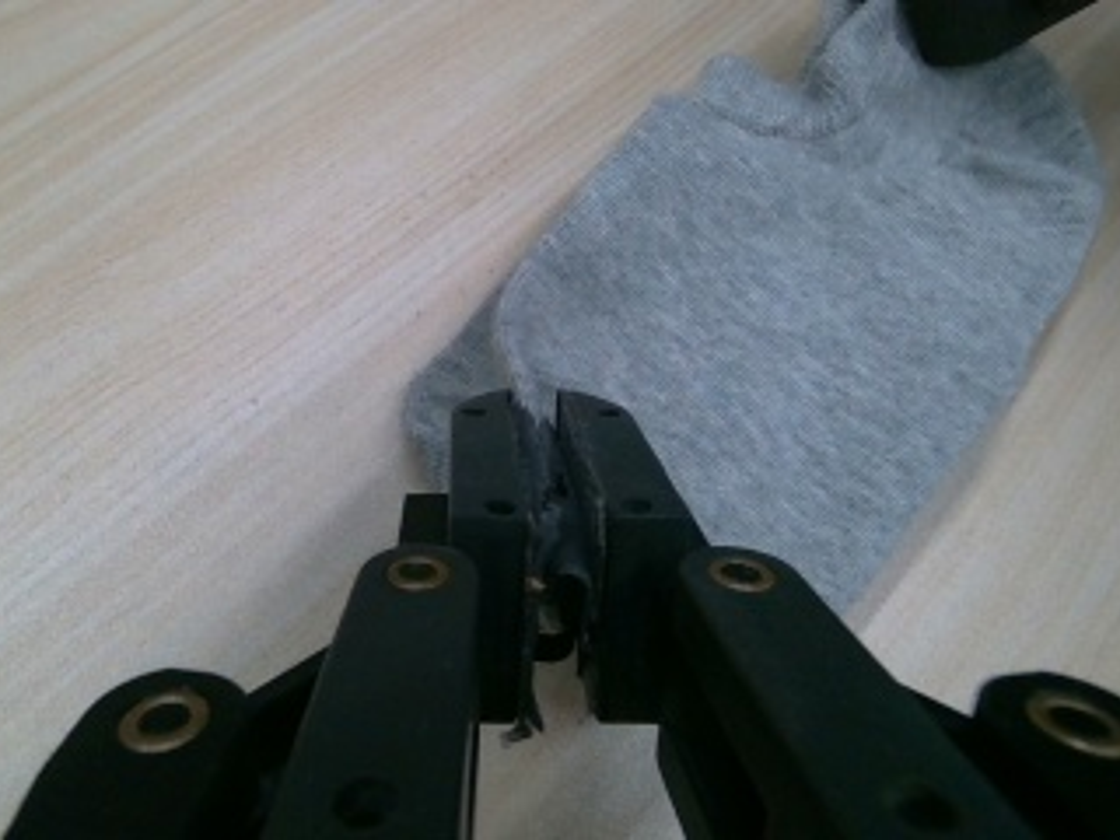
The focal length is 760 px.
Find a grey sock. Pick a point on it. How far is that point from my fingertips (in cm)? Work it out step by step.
Where the fingertips would meet: at (534, 470), depth ≈ 11.4 cm
Grey sock: at (792, 285), depth ≈ 13.6 cm
Forward = object depth - fingertip depth = 13.6 - 11.4 = 2.2 cm
Right of the fingertips ≈ 4.8 cm
Down from the fingertips ≈ -3.2 cm
Straight-line distance = √(forward² + right² + down²) = √(2.2² + 4.8² + (-3.2)²) = 6.2 cm
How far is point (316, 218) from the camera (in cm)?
15.1
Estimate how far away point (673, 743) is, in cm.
7.3
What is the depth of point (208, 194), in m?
0.151
